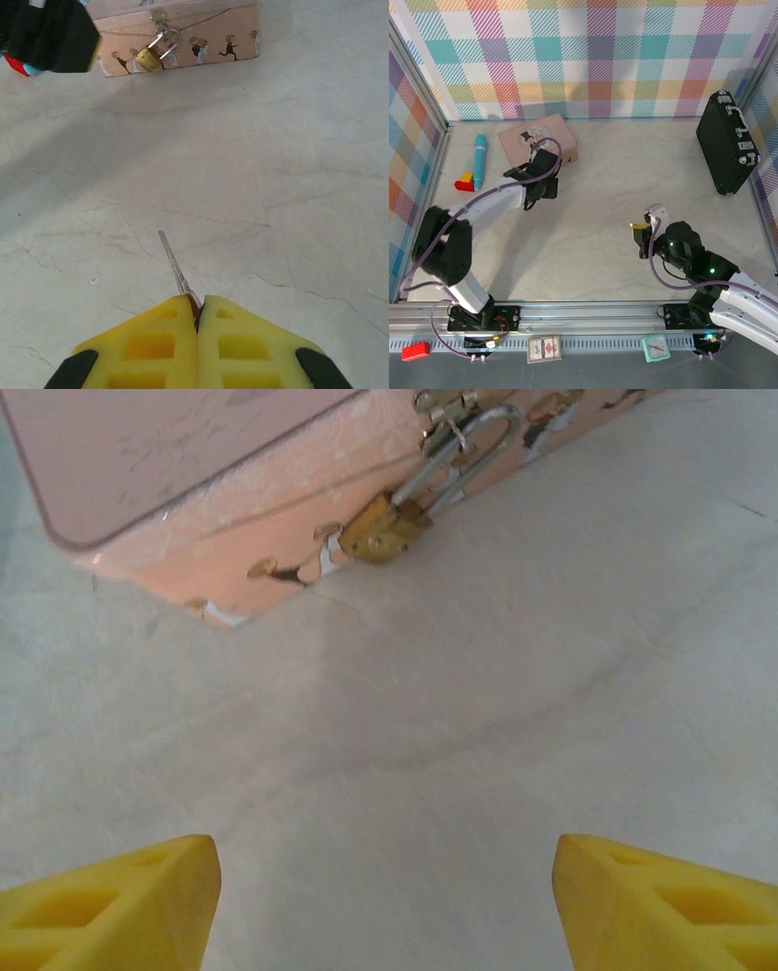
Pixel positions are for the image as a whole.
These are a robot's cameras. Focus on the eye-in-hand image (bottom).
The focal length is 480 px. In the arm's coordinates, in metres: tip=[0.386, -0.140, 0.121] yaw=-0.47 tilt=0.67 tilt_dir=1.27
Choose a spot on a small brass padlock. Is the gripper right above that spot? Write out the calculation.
Small brass padlock: pixel (383, 525)
Spot straight below the gripper: (417, 818)
Offset right in the image ≈ -0.006 m
Offset up in the image ≈ 0.106 m
Image right, in the arm's axes = (cos(yaw), sin(yaw)) = (cos(-0.47), sin(-0.47)) = (0.892, -0.453)
Image up, in the arm's axes = (-sin(yaw), cos(yaw)) = (0.453, 0.892)
Move = offset right × image right + offset up × image up = -0.006 × (0.892, -0.453) + 0.106 × (0.453, 0.892) = (0.043, 0.097) m
Goal = tip + move = (0.386, -0.140) + (0.043, 0.097) = (0.429, -0.043) m
Distance to move = √(0.043² + 0.097²) = 0.106 m
Lined up (within 0.02 m)? 0.106 ≥ 0.02, so no
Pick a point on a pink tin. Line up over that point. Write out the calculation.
Pink tin: pixel (182, 462)
Spot straight below the gripper: (417, 818)
Offset right in the image ≈ -0.057 m
Offset up in the image ≈ 0.103 m
Image right, in the arm's axes = (cos(yaw), sin(yaw)) = (cos(-0.47), sin(-0.47)) = (0.892, -0.453)
Image up, in the arm's axes = (-sin(yaw), cos(yaw)) = (0.453, 0.892)
Move = offset right × image right + offset up × image up = -0.057 × (0.892, -0.453) + 0.103 × (0.453, 0.892) = (-0.004, 0.118) m
Goal = tip + move = (0.386, -0.140) + (-0.004, 0.118) = (0.382, -0.022) m
Distance to move = √((-0.004)² + 0.118²) = 0.118 m
Lined up before the move (within 0.02 m)? 0.118 ≥ 0.02, so no
